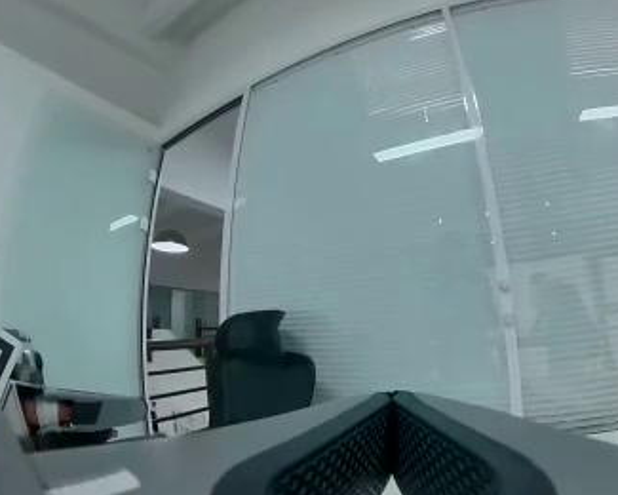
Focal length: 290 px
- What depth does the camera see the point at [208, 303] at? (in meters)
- Looks like 2.808 m.
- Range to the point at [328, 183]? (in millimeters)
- It's roughly 1092 mm from the lens.
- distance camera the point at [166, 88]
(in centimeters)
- About 238.3 cm from the camera.
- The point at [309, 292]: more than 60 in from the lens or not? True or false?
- false
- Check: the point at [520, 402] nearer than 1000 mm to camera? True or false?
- true
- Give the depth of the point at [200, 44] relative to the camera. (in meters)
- Somewhere near 2.264 m.
